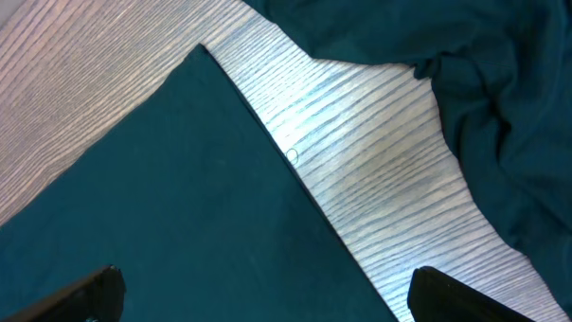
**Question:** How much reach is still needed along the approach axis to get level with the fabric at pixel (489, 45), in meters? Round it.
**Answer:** Around 0.16 m to go.

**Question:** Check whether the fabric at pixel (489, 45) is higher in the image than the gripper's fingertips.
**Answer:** Yes.

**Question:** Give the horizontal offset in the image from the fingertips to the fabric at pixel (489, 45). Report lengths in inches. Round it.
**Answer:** Maybe 6 in right.

